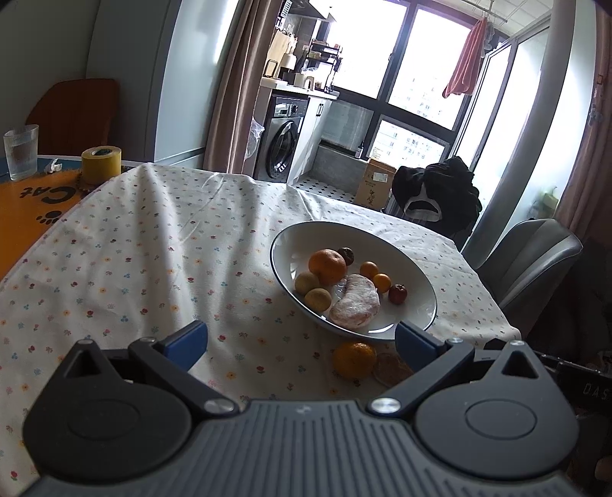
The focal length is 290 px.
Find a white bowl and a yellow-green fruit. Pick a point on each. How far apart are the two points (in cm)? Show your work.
White bowl: pixel (294, 246), depth ≈ 35.5 cm
Yellow-green fruit: pixel (317, 299), depth ≈ 28.9 cm
Difference across the image ≈ 6.2 cm
Depth difference = 35.5 - 28.9 = 6.6 cm
Distance = √(difference across the image² + depth difference²) = √(6.2² + 6.6²) = 9.1 cm
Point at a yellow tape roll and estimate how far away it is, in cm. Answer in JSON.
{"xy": [100, 163], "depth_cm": 38.4}
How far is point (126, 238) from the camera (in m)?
0.311
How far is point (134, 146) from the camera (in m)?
0.868
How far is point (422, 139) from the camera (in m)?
2.557
